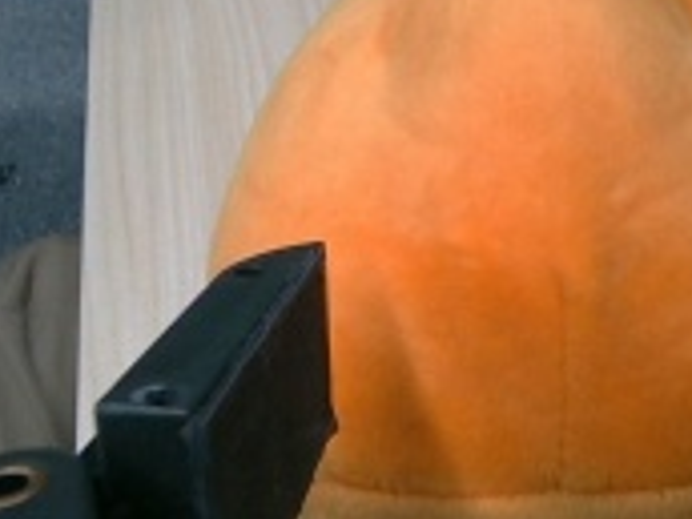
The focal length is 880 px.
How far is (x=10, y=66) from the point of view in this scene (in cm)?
157.6

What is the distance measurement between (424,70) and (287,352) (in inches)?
1.53

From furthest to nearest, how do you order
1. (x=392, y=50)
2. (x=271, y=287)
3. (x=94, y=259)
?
(x=94, y=259) → (x=392, y=50) → (x=271, y=287)

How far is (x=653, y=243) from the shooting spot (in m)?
0.09

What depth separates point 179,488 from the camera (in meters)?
0.07

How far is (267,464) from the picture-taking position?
0.08m

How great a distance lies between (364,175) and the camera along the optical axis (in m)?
0.10

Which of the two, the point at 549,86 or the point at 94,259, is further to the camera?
the point at 94,259

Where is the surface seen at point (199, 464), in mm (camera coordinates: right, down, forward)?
(-10, 15, 69)

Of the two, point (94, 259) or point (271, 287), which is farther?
point (94, 259)

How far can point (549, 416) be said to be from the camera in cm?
9.5

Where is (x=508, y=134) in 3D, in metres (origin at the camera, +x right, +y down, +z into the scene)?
(0.018, -0.014, 0.094)

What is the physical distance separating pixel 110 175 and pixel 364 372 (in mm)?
201

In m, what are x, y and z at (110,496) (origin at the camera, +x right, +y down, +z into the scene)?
(-0.017, 0.018, 0.071)

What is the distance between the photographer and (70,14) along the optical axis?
64.68 inches

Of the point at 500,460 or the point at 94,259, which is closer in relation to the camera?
the point at 500,460

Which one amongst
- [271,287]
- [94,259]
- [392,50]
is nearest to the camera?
[271,287]

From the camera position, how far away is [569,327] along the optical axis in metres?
0.09

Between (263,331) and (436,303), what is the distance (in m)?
0.02

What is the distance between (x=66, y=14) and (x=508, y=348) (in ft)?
5.54

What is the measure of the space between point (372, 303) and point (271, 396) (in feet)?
0.08

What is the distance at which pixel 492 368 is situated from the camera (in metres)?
0.10
